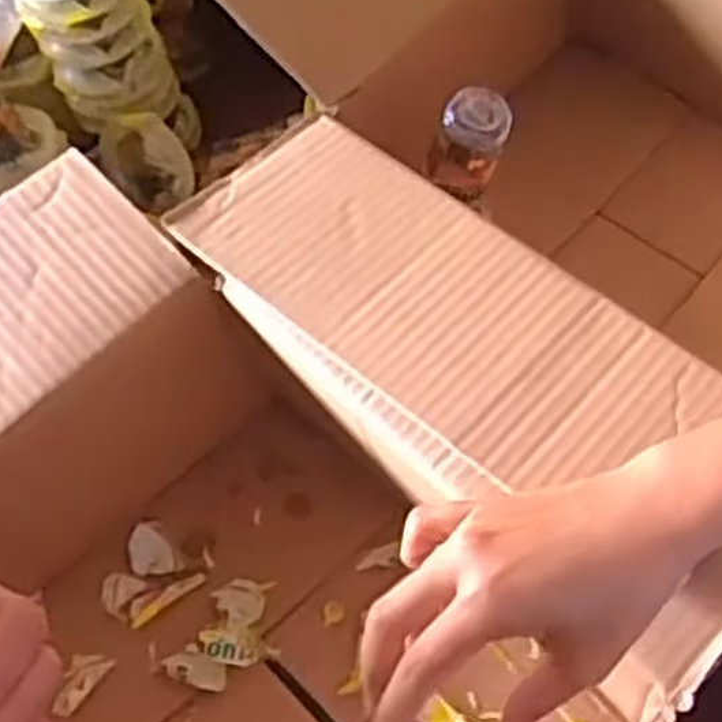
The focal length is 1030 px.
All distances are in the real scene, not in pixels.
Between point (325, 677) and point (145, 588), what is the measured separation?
0.396 feet

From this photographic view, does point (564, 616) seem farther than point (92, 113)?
No

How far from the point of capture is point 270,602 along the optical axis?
2.023 feet

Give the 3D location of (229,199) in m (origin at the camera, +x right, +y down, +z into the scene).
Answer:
(-0.068, -0.088, 0.584)

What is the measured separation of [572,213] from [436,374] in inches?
9.82

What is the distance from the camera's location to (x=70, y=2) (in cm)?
67.4

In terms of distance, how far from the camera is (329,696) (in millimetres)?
591

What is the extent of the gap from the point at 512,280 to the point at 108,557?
302 millimetres

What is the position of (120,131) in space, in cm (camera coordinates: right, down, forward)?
(-15.8, -15.6, 74.1)

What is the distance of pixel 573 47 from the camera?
744mm

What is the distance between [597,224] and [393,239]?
21.1cm

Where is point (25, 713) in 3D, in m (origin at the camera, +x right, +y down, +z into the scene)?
(-0.095, 0.102, 0.315)

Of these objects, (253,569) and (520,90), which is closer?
(253,569)

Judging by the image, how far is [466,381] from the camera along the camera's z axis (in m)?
0.511

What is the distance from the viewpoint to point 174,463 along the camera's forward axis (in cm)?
66.5

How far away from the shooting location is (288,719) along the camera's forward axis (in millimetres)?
588

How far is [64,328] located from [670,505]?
356mm

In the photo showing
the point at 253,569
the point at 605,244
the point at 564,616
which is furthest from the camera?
the point at 605,244

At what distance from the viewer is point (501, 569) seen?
346mm

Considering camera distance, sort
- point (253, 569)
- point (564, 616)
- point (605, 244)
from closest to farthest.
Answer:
point (564, 616)
point (253, 569)
point (605, 244)

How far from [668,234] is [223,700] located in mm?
411

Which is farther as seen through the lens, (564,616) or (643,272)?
(643,272)

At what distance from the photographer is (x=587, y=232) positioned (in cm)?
70.6
